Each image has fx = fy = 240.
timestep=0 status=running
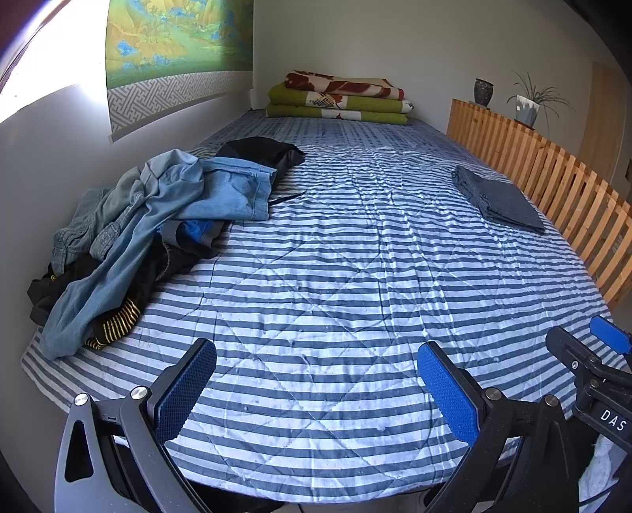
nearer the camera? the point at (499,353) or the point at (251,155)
Between the point at (499,353) and the point at (251,155), the one closer to the camera is the point at (499,353).
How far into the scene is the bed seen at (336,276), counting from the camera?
The bed seen at (336,276) sits 35.6 cm from the camera.
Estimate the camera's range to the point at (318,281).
Measured from the camera, the point at (318,281) is 35.0 cm away.
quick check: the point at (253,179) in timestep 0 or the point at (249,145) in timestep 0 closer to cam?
Between the point at (253,179) in timestep 0 and the point at (249,145) in timestep 0, the one closer to the camera is the point at (253,179) in timestep 0.
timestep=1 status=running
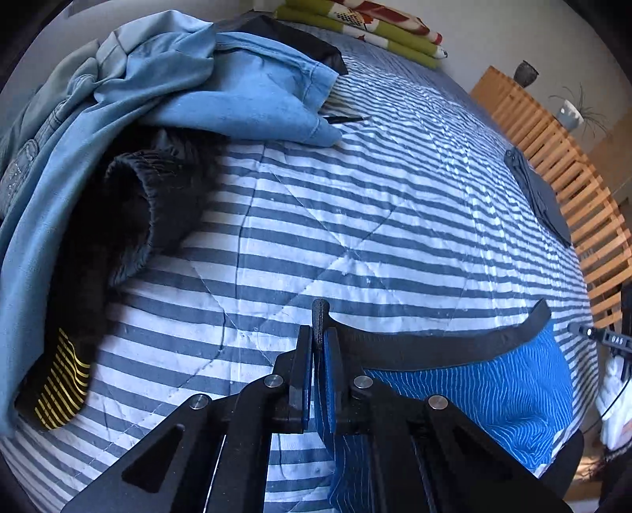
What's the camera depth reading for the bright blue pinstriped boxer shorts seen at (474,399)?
The z-distance from the camera to the bright blue pinstriped boxer shorts seen at (474,399) is 15.3 cm.
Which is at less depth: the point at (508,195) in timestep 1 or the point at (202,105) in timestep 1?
Weighing the point at (508,195) in timestep 1 against the point at (202,105) in timestep 1 for camera distance, the nearer is the point at (202,105) in timestep 1.
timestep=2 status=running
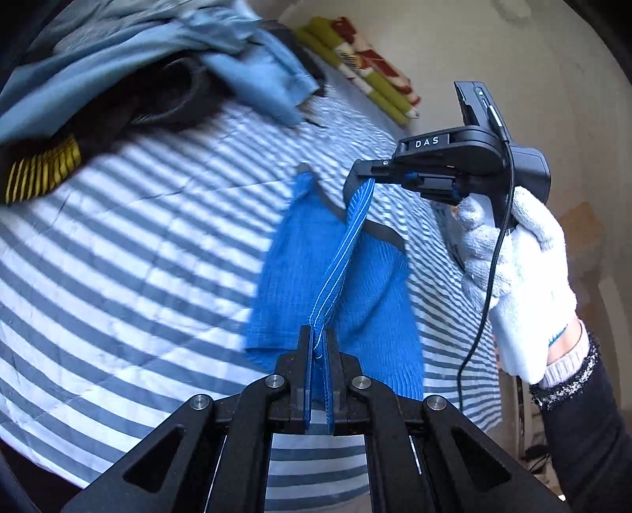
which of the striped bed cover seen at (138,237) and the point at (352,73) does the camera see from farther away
For the striped bed cover seen at (138,237) versus the point at (352,73), the deeper object is the point at (352,73).
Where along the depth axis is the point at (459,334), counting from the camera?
The point at (459,334) lies at roughly 44.0 cm from the camera.
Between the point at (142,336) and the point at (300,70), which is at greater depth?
Comparing the point at (300,70) and the point at (142,336), the more distant object is the point at (300,70).
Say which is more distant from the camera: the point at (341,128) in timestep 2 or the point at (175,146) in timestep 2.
In terms of distance to the camera, between the point at (341,128) in timestep 2 and the point at (175,146) in timestep 2 the larger belongs to the point at (341,128) in timestep 2.
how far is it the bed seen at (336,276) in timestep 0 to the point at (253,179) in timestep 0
The segment joining the bed seen at (336,276) in timestep 0 and the point at (253,179) in timestep 0 has a length of 29.2 cm.
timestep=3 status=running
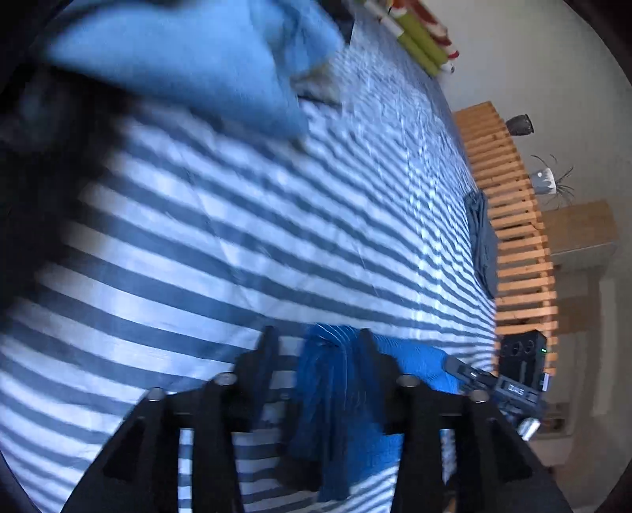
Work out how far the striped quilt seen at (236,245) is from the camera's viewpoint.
The distance between the camera and the striped quilt seen at (236,245) comes out to 13.1 cm.
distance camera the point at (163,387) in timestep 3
From the lens, the point at (163,387) in timestep 3 is about 9.1 cm away.
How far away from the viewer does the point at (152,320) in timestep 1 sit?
The range from the camera to the point at (152,320) in timestep 1 is 12.8 cm.
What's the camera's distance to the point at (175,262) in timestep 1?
The camera is separated from the point at (175,262) in timestep 1 by 14.8 cm.
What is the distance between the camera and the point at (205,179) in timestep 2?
The photo places the point at (205,179) in timestep 2 at a depth of 19.3 cm.
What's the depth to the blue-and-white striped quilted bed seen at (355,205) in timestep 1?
The distance between the camera and the blue-and-white striped quilted bed seen at (355,205) in timestep 1 comes out to 21.6 cm.
